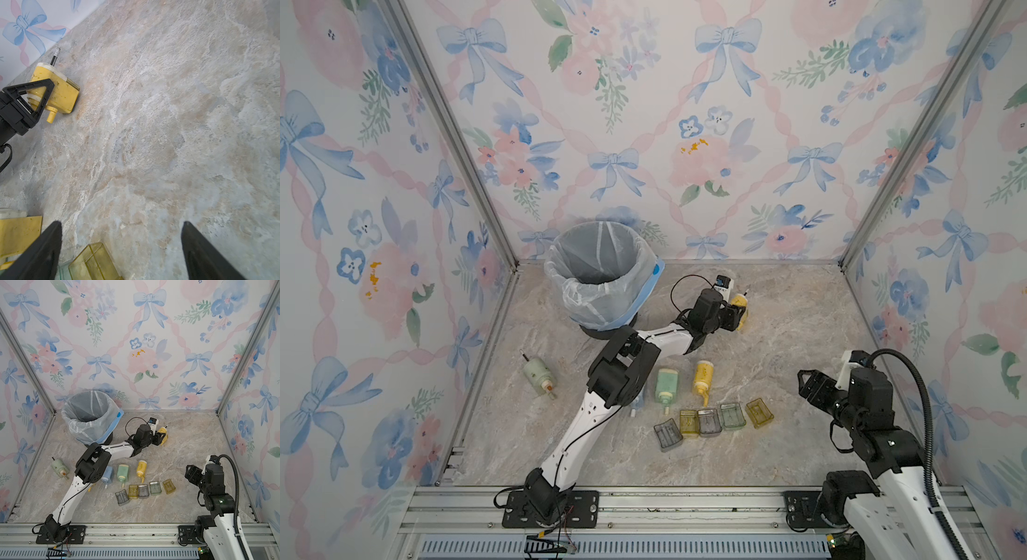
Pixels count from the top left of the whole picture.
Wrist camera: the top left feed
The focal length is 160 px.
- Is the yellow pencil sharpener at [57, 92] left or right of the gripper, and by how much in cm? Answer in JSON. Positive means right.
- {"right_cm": -13.2}
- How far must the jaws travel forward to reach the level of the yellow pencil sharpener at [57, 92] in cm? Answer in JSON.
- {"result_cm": 24.8}
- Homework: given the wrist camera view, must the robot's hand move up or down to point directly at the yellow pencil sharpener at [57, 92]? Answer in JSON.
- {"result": "up"}
